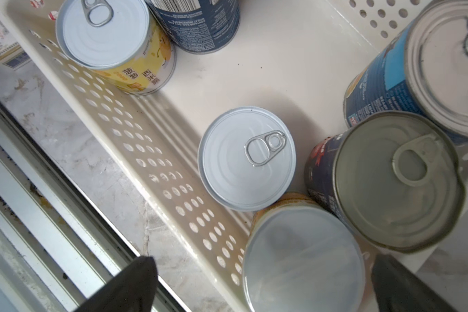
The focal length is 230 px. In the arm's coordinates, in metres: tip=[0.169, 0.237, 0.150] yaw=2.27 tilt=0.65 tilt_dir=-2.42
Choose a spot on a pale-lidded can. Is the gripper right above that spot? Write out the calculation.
Pale-lidded can: pixel (109, 33)
Going straight down, the gripper lands at: (268, 239)
Error right in the image ≈ -0.130 m
Error up in the image ≈ 0.142 m
Image right, in the arm's axes = (cos(yaw), sin(yaw)) = (cos(2.27), sin(2.27)) = (-0.644, 0.765)
Image up, in the arm's axes = (-sin(yaw), cos(yaw)) = (-0.765, -0.644)
Move = error right · image right + error up · image up = -0.130 · (-0.644, 0.765) + 0.142 · (-0.765, -0.644) = (-0.025, -0.191) m
New position = tip + move = (0.169, 0.237) + (-0.025, -0.191) = (0.144, 0.046) m
Distance to move = √((-0.025)² + (-0.191)²) = 0.193 m
Lined up (within 0.02 m)? 0.193 ≥ 0.02, so no
